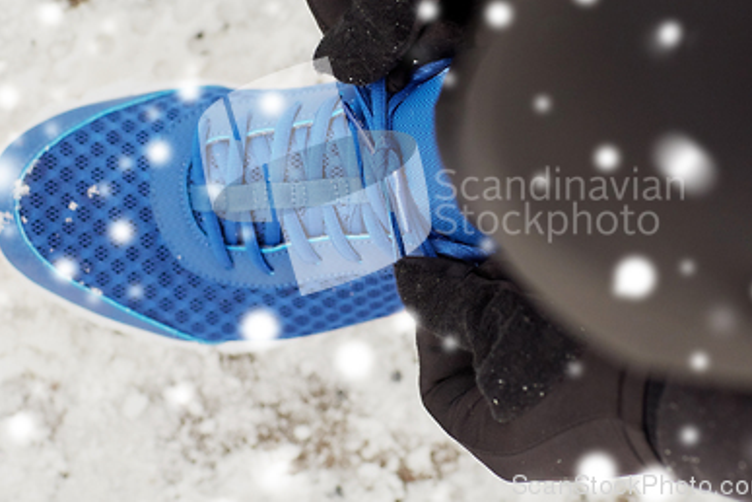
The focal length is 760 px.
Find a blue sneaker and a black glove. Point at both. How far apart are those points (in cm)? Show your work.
Blue sneaker: at (230, 205), depth ~ 37.9 cm
Black glove: at (515, 376), depth ~ 27.6 cm
Difference across the image ~ 14.3 cm
Depth difference = 37.9 - 27.6 = 10.3 cm
Total distance = sqrt(difference across the image**2 + depth difference**2) = sqrt(14.3**2 + 10.3**2) = 17.6 cm
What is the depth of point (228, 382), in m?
0.480
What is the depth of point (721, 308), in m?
0.213
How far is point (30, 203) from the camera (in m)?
0.389
